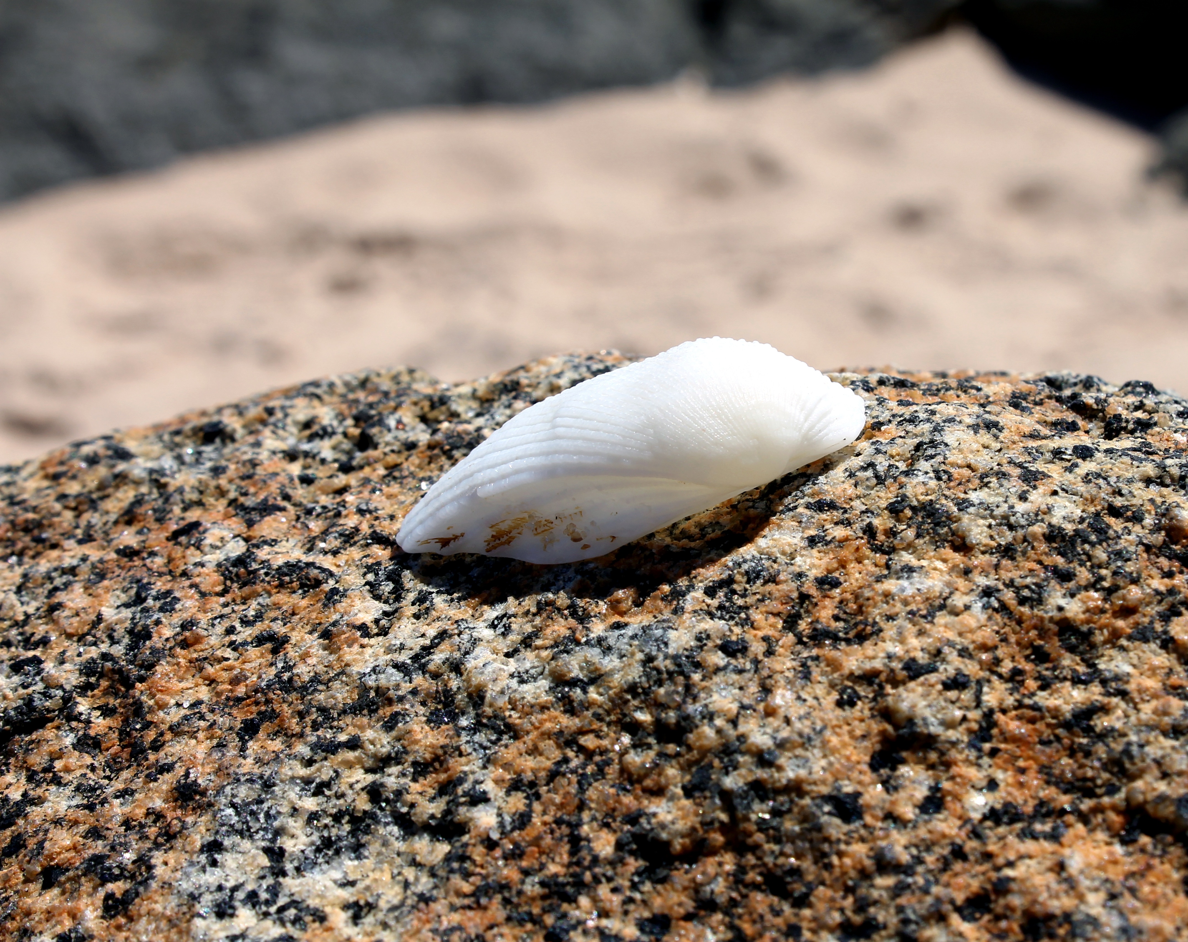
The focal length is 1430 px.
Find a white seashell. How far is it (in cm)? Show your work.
Location: (636, 455)
Edge pixels: (397, 537), (842, 387)
Span in the image = sqrt((842 - 397)^2 + (537 - 387)^2) = 470 px
Physical span ≈ 4.3 cm
Depth = focal length * physical span / span in the image = 1430 * 4.3 / 470 = 13.1 cm
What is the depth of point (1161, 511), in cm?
12.4
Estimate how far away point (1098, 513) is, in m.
0.12
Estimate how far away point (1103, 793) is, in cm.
11.1
